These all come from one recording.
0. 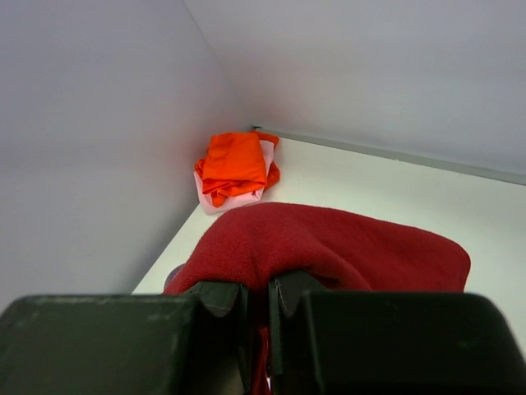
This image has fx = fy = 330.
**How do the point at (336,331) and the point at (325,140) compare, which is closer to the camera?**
The point at (336,331) is nearer.

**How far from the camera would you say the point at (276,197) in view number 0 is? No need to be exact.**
Estimated at 856 millimeters.

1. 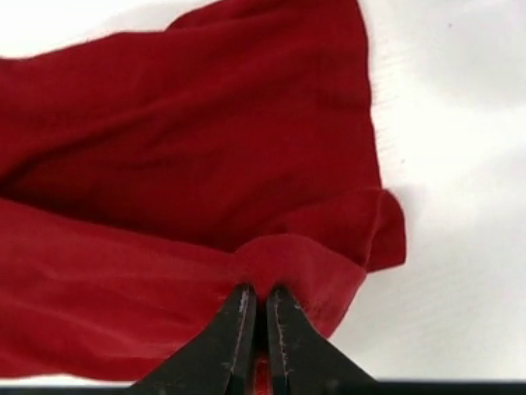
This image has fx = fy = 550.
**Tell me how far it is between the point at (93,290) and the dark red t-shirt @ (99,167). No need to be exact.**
Looks like 55 millimeters.

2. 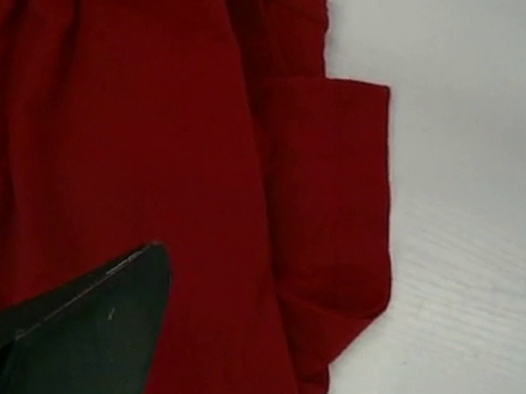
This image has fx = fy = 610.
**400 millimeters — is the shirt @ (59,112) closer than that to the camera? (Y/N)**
Y

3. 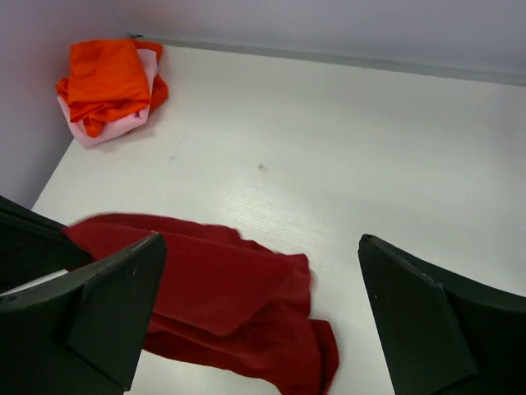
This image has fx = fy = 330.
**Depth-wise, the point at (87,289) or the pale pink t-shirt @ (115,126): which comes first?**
The point at (87,289) is closest.

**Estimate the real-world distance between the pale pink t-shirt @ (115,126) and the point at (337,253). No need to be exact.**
roughly 520 millimeters

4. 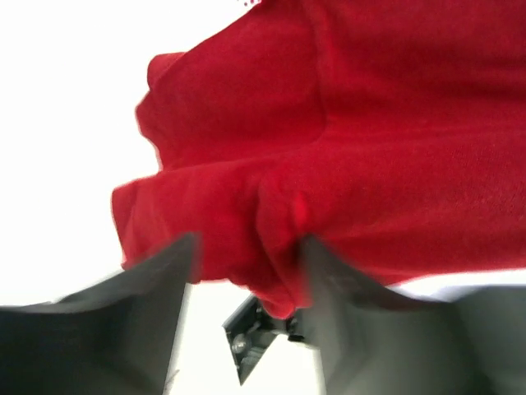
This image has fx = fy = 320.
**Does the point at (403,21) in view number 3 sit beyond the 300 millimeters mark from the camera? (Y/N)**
Y

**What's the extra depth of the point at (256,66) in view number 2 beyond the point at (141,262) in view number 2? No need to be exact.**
Around 127 millimeters, I think.

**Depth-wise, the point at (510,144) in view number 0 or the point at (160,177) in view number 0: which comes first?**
It's the point at (510,144) in view number 0.

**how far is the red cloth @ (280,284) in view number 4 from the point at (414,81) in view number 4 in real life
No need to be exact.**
~106 millimeters

